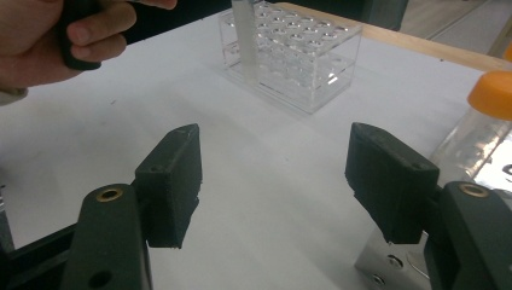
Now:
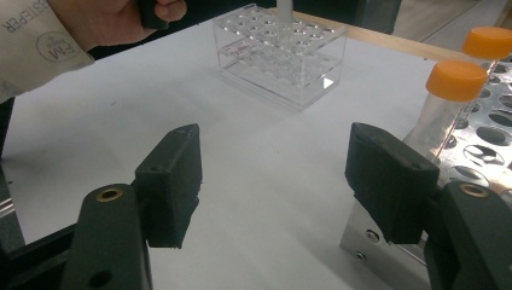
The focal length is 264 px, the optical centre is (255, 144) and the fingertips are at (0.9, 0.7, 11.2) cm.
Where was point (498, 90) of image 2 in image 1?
out of view
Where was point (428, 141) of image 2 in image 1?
[461, 159]
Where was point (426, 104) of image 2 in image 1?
[466, 119]
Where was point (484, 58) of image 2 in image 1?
out of view
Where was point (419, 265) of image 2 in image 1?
out of view
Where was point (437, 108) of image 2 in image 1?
[478, 124]
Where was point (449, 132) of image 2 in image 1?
[491, 151]
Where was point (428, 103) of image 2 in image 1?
[467, 118]
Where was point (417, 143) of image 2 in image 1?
[448, 160]
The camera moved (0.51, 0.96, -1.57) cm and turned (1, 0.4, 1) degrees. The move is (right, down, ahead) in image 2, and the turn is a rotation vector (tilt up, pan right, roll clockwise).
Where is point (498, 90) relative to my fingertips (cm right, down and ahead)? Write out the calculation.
In image 1: out of view, so can't triangulate
Estimated depth ≈ 19.5 cm
Right of the camera ≈ 18.1 cm
Down from the camera ≈ -4.1 cm
From the fingertips = (right, down, depth) - fingertips = (18.1, -4.1, 19.5) - (0.9, 0.7, 11.2) = (17.2, -4.8, 8.3) cm
Between the fingers? no
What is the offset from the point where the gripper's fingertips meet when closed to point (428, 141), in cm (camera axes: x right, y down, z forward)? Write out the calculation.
In image 1: (461, 159)
Lens distortion: small
Without the rotation = (461, 159) rotated by (-1, -0.4, -1) degrees = (459, 160)
Disparity in x = 459 - 428 = 31 px
Pixels from centre = 459 - 255 = 204 px
Depth = (focal length × move right - pixels from centre × move ahead) / disparity = (264 × 0.51 - 204 × (-1.57)) / 31 = (134.64 - (-320.28)) / 31 = 454.92 / 31 = 14.7 cm
Right of the camera = (x - centre x) × depth / focal length = (428 - 255) × 14.7 / 264 = 9.6 cm
Down from the camera = (y - centre y) × depth / focal length = (141 - 144) × 14.7 / 264 = -0.2 cm
From the fingertips = (right, down, depth) - fingertips = (9.6, -0.2, 14.7) - (0.9, 0.7, 11.2) = (8.7, -0.9, 3.5) cm
Between the fingers? no
